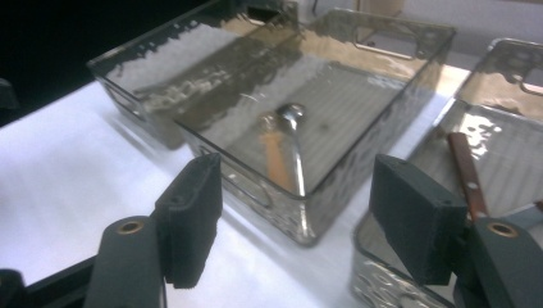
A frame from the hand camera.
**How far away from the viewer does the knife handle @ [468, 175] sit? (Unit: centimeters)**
23.4

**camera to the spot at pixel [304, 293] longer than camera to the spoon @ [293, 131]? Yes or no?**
no

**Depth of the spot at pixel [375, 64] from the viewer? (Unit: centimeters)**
37.1

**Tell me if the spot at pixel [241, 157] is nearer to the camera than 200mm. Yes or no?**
no

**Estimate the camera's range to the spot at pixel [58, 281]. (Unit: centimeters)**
5.7

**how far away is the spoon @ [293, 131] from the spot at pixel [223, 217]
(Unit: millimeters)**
126

